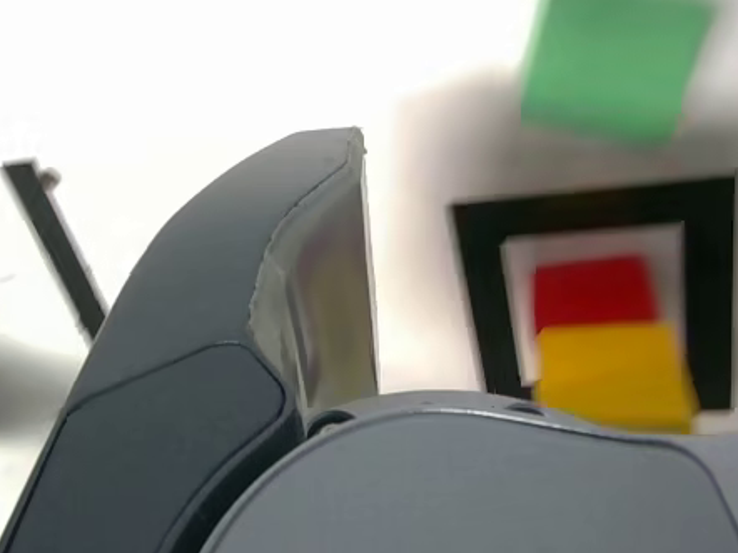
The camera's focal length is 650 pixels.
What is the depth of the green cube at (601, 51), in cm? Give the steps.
Real span ≈ 4.1 cm
Endpoints: (531, 33), (690, 74)
Apparent span = √((690 - 531)² + (74 - 33)²) = 164 px
Depth = focal length × real span / apparent span = 650 × 4.1 / 164 = 16.2 cm
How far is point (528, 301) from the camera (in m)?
0.25
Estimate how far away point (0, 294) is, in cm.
32.2
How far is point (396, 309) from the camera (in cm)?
27.0
